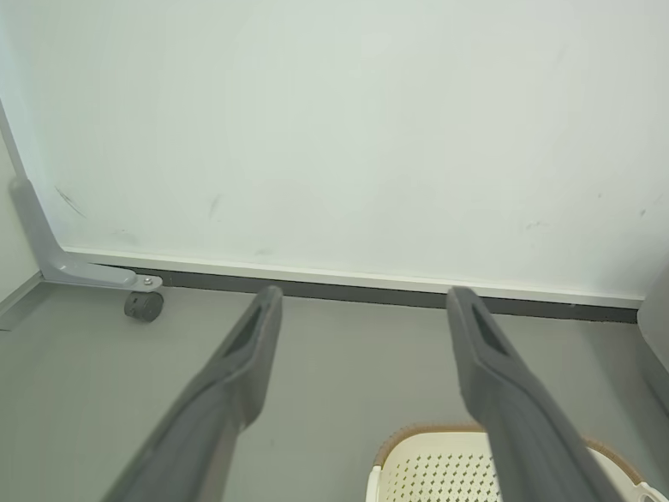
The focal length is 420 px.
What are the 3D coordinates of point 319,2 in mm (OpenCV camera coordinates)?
(-18, -338, 585)

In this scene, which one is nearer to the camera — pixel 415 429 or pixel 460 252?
pixel 415 429

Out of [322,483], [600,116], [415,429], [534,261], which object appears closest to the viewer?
[415,429]

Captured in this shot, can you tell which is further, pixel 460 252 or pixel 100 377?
pixel 460 252

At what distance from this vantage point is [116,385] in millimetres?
641

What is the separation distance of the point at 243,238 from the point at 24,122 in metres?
0.384

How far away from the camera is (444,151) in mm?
671

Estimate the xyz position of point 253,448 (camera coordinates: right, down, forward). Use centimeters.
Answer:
(-11.3, 27.7, 56.6)

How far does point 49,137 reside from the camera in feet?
2.318

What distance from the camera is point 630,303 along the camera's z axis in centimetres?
77.5

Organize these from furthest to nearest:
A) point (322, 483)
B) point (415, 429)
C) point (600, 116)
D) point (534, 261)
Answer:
point (534, 261)
point (600, 116)
point (322, 483)
point (415, 429)

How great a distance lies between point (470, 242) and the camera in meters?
0.748

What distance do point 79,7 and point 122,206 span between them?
0.302 meters

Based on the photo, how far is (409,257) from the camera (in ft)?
2.531

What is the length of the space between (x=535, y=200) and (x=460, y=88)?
0.765 feet

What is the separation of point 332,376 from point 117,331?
1.266ft

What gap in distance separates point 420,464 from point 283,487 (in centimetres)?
18.7

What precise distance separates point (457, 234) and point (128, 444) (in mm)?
616

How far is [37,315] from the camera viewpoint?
75.4cm

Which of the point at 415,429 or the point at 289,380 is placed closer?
the point at 415,429

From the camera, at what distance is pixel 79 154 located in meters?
0.719

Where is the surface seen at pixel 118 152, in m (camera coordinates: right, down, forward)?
(-0.353, -0.162, 0.712)

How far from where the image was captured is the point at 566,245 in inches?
28.91
